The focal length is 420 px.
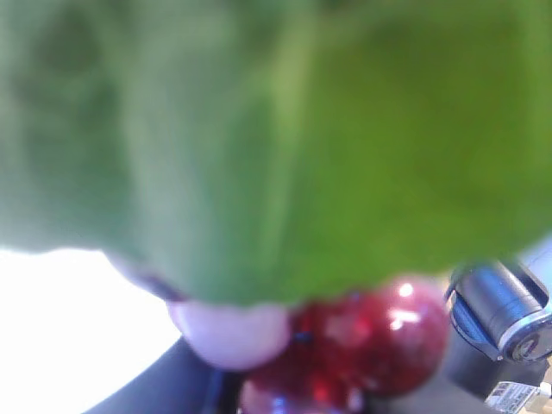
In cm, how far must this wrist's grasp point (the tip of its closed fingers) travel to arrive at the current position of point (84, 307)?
41.2

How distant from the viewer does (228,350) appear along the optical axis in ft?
0.232

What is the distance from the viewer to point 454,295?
40.5cm

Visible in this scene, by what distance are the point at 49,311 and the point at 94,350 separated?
70 mm

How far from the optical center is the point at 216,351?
71 mm

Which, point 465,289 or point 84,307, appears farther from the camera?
point 84,307

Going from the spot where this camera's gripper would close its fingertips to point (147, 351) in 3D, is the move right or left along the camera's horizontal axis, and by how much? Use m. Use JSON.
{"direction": "left", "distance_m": 0.133}

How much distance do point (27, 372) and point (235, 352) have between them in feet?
1.349

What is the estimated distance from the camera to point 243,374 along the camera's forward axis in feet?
0.232

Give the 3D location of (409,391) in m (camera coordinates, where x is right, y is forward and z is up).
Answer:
(0.021, 0.067, -0.031)

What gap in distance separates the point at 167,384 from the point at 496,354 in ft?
1.197

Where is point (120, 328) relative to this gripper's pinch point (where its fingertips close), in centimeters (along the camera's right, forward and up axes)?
(-16.7, 32.9, -11.0)

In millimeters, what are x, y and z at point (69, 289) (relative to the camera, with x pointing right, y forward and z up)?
(-231, 478, -107)

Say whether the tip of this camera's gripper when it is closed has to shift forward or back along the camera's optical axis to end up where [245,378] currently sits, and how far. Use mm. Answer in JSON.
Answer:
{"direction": "back", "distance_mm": 50}

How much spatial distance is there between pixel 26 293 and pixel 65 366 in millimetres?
108

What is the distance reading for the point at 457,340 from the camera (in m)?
0.397

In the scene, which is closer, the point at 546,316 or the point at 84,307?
the point at 546,316

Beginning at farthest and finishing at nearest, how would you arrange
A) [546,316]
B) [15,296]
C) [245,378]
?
1. [15,296]
2. [546,316]
3. [245,378]

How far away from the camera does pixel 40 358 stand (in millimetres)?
403

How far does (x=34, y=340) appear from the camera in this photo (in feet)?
1.369

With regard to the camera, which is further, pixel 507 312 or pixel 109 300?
pixel 109 300

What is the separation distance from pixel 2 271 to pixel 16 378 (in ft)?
0.432

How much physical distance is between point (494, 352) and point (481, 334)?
0.017m

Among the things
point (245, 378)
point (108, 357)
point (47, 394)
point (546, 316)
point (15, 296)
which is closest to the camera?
point (245, 378)

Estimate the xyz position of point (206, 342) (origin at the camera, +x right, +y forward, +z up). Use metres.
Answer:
(-0.012, 0.072, -0.025)

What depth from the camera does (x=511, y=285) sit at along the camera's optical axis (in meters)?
0.364

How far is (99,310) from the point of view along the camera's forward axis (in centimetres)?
46.4
